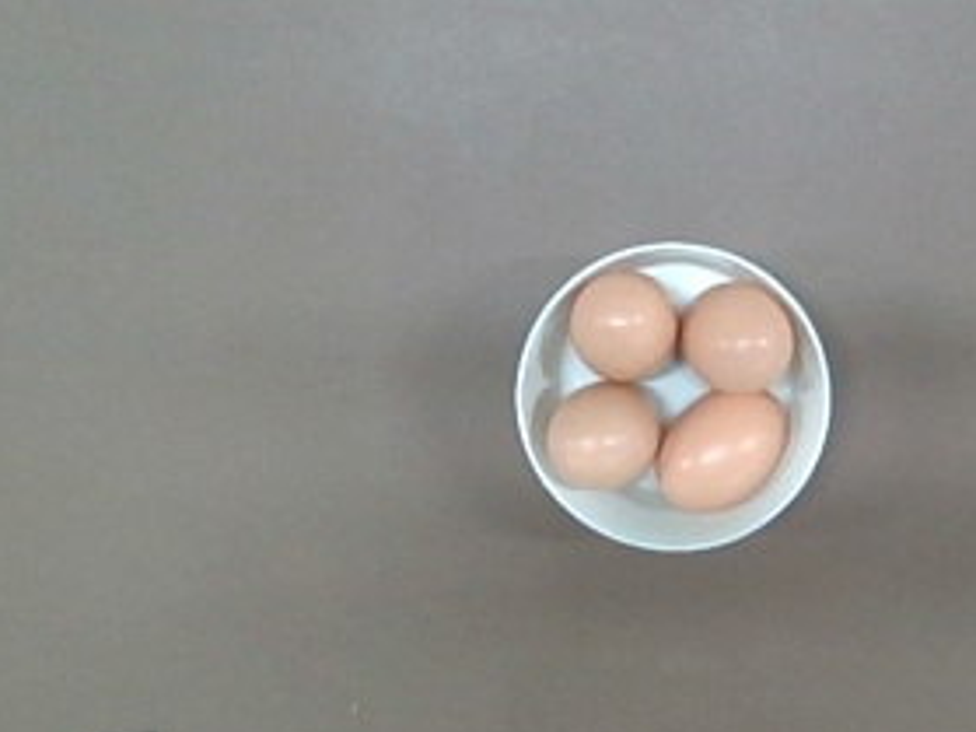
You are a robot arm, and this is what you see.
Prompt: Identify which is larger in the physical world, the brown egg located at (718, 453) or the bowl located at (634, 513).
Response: the bowl

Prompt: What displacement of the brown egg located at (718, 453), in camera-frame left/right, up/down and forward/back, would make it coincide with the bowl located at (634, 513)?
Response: 0.032 meters to the left, then 0.024 meters down, then 0.011 meters forward

